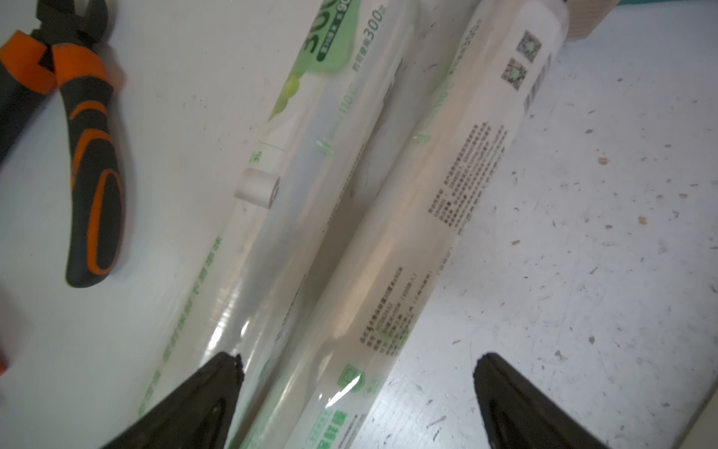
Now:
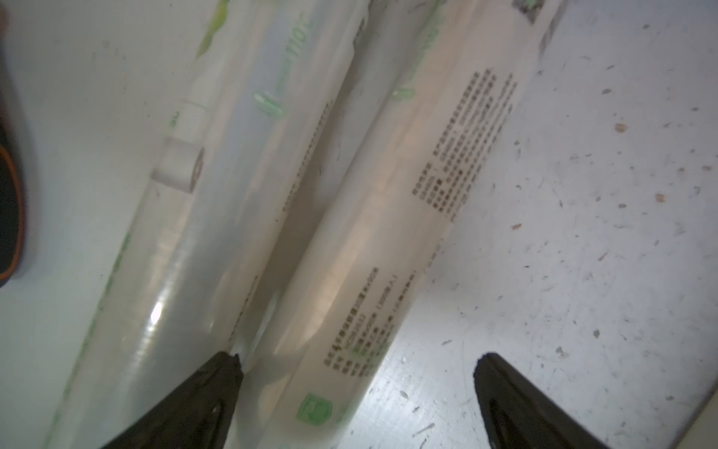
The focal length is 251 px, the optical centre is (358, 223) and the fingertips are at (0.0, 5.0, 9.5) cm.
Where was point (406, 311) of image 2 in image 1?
[423, 304]
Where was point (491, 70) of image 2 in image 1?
[487, 123]
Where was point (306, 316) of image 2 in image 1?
[346, 303]
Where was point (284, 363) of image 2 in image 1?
[329, 340]
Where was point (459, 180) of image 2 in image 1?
[464, 203]
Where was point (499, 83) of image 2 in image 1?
[493, 132]
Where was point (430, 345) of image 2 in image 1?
[442, 343]
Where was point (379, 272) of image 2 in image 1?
[403, 271]
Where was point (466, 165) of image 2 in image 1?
[469, 191]
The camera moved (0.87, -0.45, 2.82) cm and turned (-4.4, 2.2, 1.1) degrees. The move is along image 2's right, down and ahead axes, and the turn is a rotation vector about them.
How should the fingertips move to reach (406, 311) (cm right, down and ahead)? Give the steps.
Match in image 1: (423, 304)
Lens distortion: small
Without the rotation = (423, 304) rotated by (4.4, -2.2, -1.1) degrees = (413, 281)
Shift in y = 281 - 311 = -30 px
Pixels from centre = 281 - 223 = 58 px
Depth = (focal length * move down - pixels from centre * move ahead) / shift = (251 * (-0.45) - 58 * 2.82) / (-30) = (-112.95 - 163.56) / (-30) = -276.51 / (-30) = 9.2 cm
Right of the camera: about 1.8 cm
Down from the camera: about 3.0 cm
From the fingertips = (right, down, depth) - fingertips = (1.8, 3.0, 9.2) - (0.0, 5.0, 9.5) = (1.8, -2.0, -0.3) cm
Between the fingers? no
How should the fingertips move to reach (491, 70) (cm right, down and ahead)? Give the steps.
Match in image 1: (487, 123)
Lens distortion: small
Without the rotation = (487, 123) rotated by (4.4, -2.2, -1.1) degrees = (477, 100)
Shift in y = 100 - 70 = 30 px
Pixels from centre = 100 - 223 = -123 px
Depth = (focal length * move down - pixels from centre * move ahead) / shift = (251 * (-0.45) - (-123) * 2.82) / 30 = (-112.95 - (-346.86)) / 30 = 233.91 / 30 = 7.8 cm
Right of the camera: about 4.2 cm
Down from the camera: about -4.5 cm
From the fingertips = (right, down, depth) - fingertips = (4.2, -4.5, 7.8) - (0.0, 5.0, 9.5) = (4.2, -9.5, -1.7) cm
Between the fingers? no
